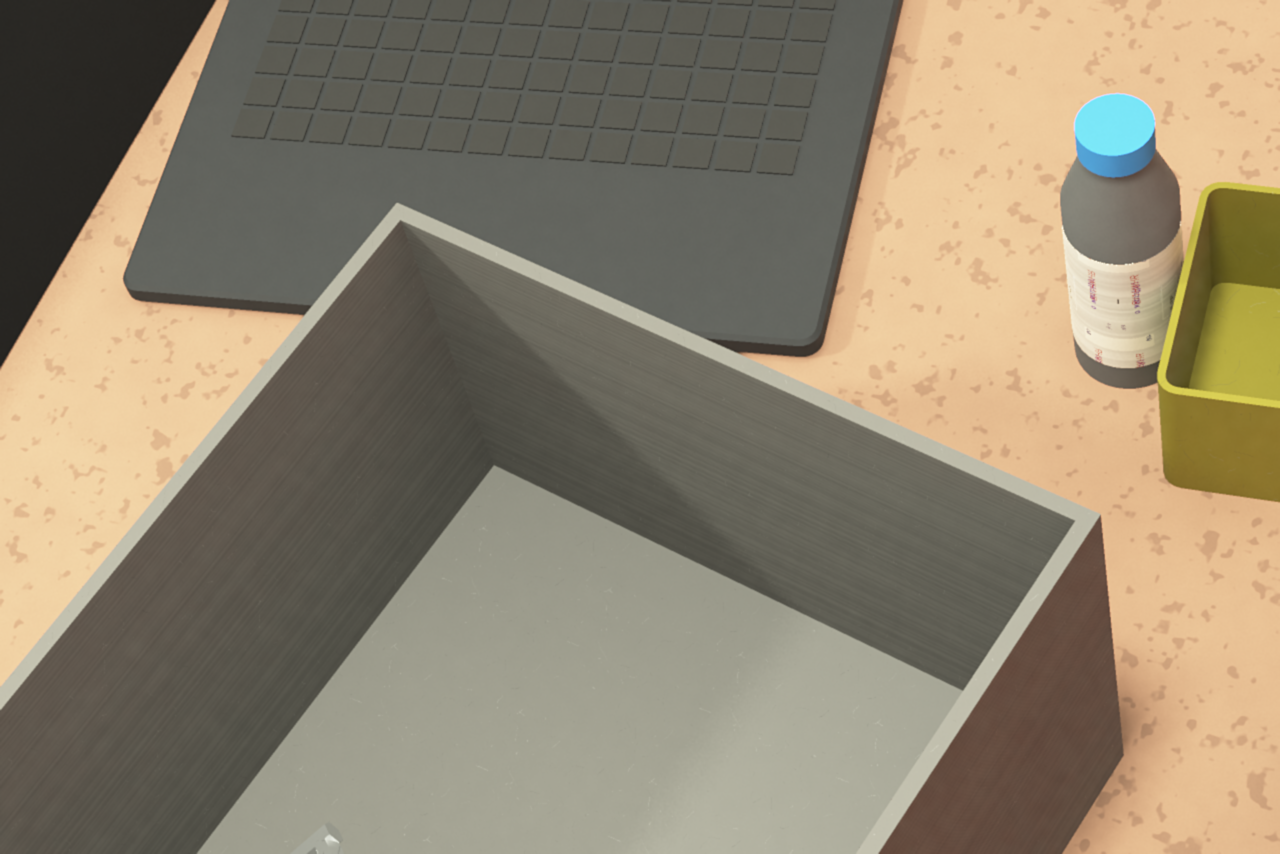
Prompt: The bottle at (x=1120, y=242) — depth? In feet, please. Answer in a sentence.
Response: From the lens, the bottle at (x=1120, y=242) is about 3.9 ft away.

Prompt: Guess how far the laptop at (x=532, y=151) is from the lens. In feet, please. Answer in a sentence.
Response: The laptop at (x=532, y=151) appears at a camera distance of 4.5 ft.

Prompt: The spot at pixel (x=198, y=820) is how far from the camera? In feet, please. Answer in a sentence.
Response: In this image, the depth of the spot at pixel (x=198, y=820) is roughly 3.9 ft.

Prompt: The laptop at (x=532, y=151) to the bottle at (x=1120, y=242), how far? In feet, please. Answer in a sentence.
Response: The estimated distance from the bottle at (x=1120, y=242) to the laptop at (x=532, y=151) is 1.0 ft.

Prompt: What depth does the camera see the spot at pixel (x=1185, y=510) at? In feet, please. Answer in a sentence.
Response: The estimated depth of the spot at pixel (x=1185, y=510) from the camera is 4.0 ft.

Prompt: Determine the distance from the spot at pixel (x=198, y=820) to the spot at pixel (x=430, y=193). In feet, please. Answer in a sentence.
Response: In the real scene, the spot at pixel (x=198, y=820) and the spot at pixel (x=430, y=193) are separated by 1.0 ft, point to point.

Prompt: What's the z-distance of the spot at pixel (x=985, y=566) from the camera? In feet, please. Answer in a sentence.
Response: The distance between the camera and the spot at pixel (x=985, y=566) comes out to 3.6 ft.

